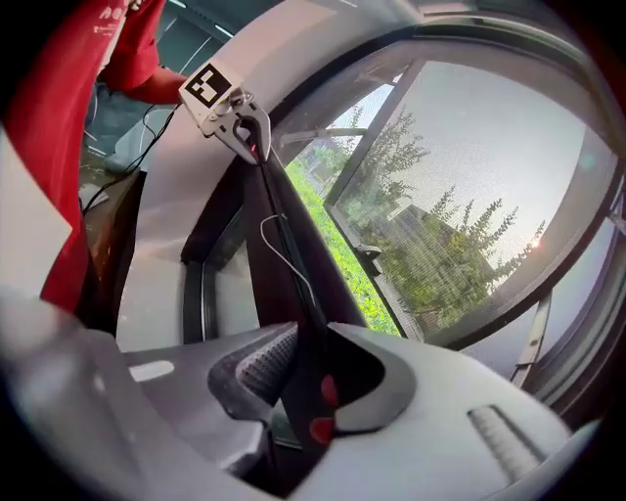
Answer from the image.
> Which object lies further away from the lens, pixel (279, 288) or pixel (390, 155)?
pixel (390, 155)
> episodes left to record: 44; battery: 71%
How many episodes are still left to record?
There are 44 episodes left to record.
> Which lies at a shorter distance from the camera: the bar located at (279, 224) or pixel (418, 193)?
the bar located at (279, 224)
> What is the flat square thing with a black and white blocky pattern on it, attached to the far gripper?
It is a printed visual marker tag.
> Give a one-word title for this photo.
Grippers
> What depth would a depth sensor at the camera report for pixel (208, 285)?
26.7 inches
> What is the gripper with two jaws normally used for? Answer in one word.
Grasping
